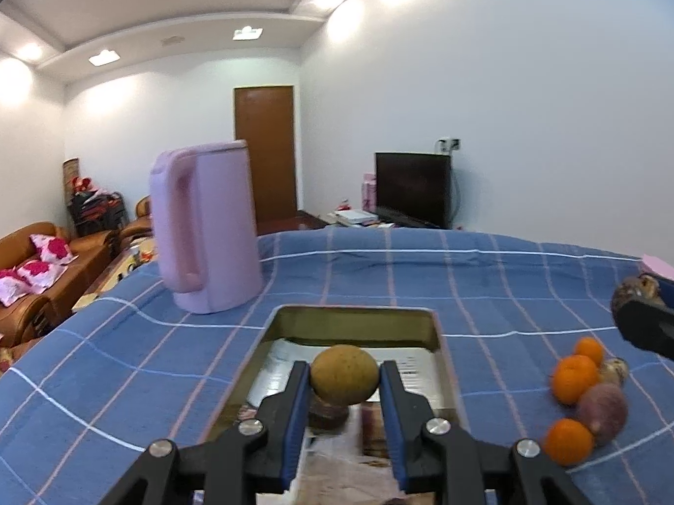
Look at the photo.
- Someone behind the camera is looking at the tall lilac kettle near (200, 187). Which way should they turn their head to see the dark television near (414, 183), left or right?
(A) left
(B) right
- (B) right
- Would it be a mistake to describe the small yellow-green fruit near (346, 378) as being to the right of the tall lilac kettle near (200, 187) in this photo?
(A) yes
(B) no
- (B) no
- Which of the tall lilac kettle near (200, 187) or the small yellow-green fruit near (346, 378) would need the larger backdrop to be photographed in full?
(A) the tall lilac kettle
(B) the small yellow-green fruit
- (A) the tall lilac kettle
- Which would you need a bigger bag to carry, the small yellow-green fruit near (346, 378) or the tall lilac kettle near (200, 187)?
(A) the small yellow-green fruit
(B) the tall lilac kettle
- (B) the tall lilac kettle
